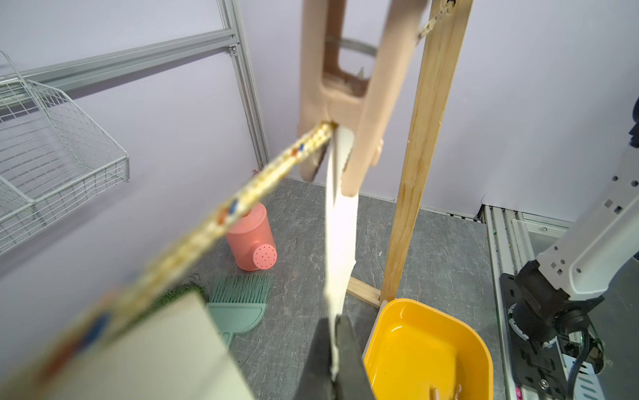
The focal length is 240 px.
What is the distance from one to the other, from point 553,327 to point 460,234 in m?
0.264

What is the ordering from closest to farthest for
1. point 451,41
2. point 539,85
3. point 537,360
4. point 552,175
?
1. point 451,41
2. point 537,360
3. point 539,85
4. point 552,175

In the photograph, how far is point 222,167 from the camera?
73.6 cm

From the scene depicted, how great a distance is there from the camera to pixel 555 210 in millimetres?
589

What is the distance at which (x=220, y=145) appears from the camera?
28.26 inches

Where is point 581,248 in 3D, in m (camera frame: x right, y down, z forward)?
(0.315, 0.054, 0.275)

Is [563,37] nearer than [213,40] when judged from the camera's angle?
Yes

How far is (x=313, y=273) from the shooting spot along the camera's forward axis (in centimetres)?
53.7

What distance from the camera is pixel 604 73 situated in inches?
16.48

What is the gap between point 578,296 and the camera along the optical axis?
296 mm

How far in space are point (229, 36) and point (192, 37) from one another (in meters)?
0.110

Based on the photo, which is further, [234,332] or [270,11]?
[270,11]

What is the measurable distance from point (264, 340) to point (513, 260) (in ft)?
1.828

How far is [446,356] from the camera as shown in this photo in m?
0.395

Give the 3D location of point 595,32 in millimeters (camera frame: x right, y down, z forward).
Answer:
(487, -276, 394)

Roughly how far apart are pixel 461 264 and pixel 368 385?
1.842 feet

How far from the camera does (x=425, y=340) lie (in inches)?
16.26

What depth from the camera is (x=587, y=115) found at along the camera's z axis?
1.512 feet

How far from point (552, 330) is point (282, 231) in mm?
553

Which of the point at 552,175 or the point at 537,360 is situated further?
the point at 552,175

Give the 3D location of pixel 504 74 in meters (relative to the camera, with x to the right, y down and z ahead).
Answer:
(0.383, -0.245, 0.475)

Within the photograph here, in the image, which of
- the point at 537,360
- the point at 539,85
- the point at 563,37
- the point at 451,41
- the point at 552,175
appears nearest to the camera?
the point at 451,41

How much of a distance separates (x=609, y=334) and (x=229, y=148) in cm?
93.1
